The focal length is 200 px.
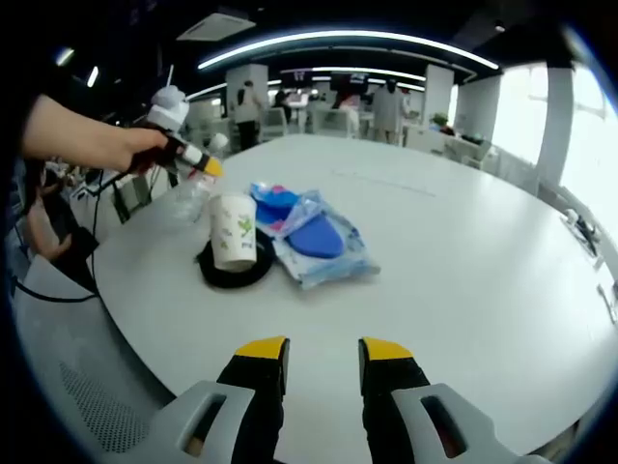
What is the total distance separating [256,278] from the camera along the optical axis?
0.239m

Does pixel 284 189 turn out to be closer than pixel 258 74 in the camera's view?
Yes

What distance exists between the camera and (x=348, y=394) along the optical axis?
14.2 cm

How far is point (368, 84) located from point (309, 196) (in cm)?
322.8

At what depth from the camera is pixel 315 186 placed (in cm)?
47.0

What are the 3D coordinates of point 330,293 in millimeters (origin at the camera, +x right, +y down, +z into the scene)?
(13, 61, 235)

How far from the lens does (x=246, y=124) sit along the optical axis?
8.981ft

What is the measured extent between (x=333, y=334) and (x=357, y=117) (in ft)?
8.589

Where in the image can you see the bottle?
(190,198)

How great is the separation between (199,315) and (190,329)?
0.068ft

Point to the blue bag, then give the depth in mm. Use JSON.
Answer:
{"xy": [314, 237], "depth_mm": 299}

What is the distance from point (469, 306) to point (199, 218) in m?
0.487

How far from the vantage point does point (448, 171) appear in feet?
2.214

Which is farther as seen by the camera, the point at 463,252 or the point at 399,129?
the point at 399,129

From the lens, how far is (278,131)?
103.54 inches

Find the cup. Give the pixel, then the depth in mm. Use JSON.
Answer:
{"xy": [234, 232], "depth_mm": 220}

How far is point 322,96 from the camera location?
324.8 centimetres

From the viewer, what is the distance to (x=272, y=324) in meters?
0.200

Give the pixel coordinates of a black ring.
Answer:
(232,277)

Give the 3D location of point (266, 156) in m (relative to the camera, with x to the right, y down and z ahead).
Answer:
(-0.199, -0.318, 0.694)

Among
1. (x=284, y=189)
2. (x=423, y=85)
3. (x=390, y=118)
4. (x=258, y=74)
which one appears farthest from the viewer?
(x=423, y=85)
